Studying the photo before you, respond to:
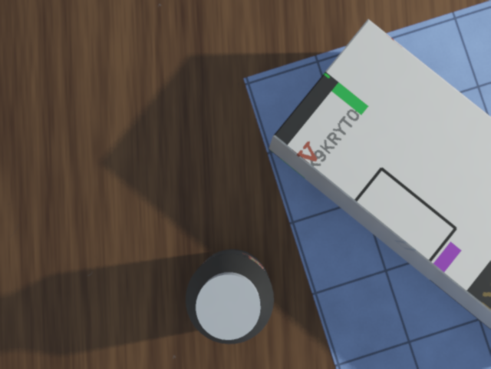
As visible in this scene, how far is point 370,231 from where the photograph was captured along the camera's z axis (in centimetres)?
38.3

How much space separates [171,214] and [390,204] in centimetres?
13.6

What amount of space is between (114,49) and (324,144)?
15.4 centimetres

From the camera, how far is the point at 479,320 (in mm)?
381

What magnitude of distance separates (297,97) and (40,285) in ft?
0.640

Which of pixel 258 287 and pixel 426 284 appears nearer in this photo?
pixel 258 287

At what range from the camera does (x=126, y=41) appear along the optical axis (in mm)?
394

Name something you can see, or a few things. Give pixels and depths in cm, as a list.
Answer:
- bottle (229,297): 29.5 cm

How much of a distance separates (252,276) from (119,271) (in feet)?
0.358

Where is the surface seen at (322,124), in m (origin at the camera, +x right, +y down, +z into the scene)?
(0.040, -0.031, 0.325)

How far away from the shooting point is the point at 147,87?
1.288 feet

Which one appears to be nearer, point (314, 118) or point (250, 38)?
point (314, 118)

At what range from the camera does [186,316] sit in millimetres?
385

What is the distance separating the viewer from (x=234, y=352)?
15.11 inches

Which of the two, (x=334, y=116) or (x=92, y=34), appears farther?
(x=92, y=34)

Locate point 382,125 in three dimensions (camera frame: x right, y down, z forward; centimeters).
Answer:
(7.0, -3.0, 32.5)

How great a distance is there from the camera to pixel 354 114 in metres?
0.326

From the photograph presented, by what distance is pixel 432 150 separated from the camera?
32.5cm
